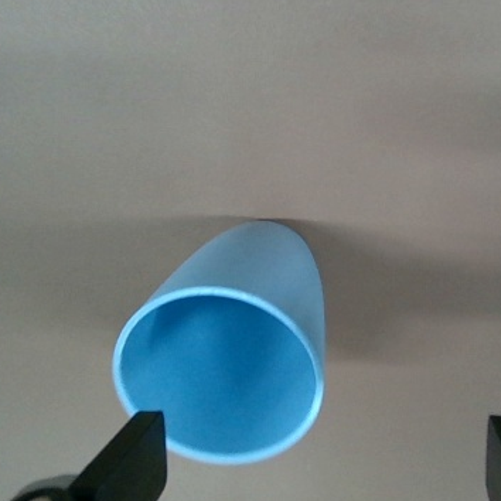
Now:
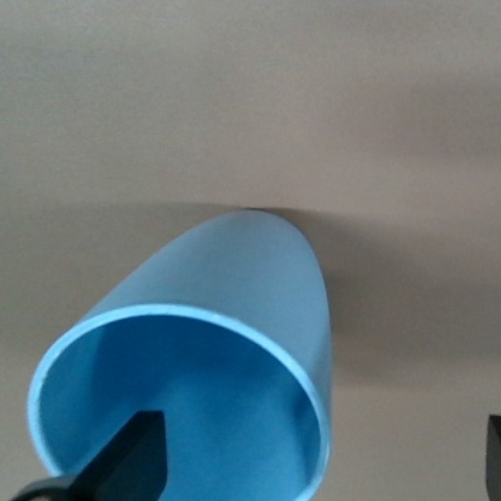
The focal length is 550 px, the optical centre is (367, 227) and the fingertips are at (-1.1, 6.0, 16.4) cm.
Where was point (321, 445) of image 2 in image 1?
[316, 386]
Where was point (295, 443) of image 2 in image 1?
[297, 389]
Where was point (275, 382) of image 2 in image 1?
[284, 343]
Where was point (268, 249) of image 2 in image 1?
[277, 250]
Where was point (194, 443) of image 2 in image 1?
[222, 394]
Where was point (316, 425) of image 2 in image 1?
[311, 374]
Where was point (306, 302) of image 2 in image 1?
[308, 288]
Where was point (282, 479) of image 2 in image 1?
[287, 415]
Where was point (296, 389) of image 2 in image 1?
[298, 347]
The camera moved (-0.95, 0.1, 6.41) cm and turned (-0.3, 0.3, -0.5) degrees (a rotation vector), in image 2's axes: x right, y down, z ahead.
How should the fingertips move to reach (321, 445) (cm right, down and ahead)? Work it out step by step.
Same point in image 1: (316, 386)
Lens distortion: small
Without the rotation = (316, 386) rotated by (0.3, -0.3, 0.5) degrees = (312, 383)
Parallax in y = 383 - 445 = -62 px
Pixels from centre = 383 - 227 = 156 px
Depth = (focal length * move down - pixels from centre * move ahead) / parallax = (550 * 0.1 - 156 * 6.41) / (-62) = (55 - 999.96) / (-62) = -944.96 / (-62) = 15.2 cm
Right of the camera = (x - centre x) * depth / focal length = (321 - 367) * 15.2 / 550 = -1.3 cm
Down from the camera = (y - centre y) * depth / focal length = (445 - 227) * 15.2 / 550 = 6.0 cm
From the fingertips = (right, down, depth) - fingertips = (-1.3, 6.0, 15.2) - (-1.1, 6.0, 16.4) = (-0.2, 0.0, -1.2) cm
Would the fingertips close on that exact spot? yes
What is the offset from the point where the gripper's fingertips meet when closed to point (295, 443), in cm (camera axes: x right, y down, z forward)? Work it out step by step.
Same point in image 1: (297, 389)
Lens distortion: small
Without the rotation = (297, 389) rotated by (0.3, -0.3, 0.5) degrees = (293, 385)
Parallax in y = 385 - 443 = -58 px
Pixels from centre = 385 - 227 = 158 px
Depth = (focal length * move down - pixels from centre * move ahead) / parallax = (550 * 0.1 - 158 * 6.41) / (-58) = (55 - 1012.78) / (-58) = -957.78 / (-58) = 16.5 cm
Right of the camera = (x - centre x) * depth / focal length = (295 - 367) * 16.5 / 550 = -2.2 cm
Down from the camera = (y - centre y) * depth / focal length = (443 - 227) * 16.5 / 550 = 6.5 cm
From the fingertips = (right, down, depth) - fingertips = (-2.2, 6.5, 16.5) - (-1.1, 6.0, 16.4) = (-1.1, 0.5, 0.1) cm
Would the fingertips close on that exact spot? yes
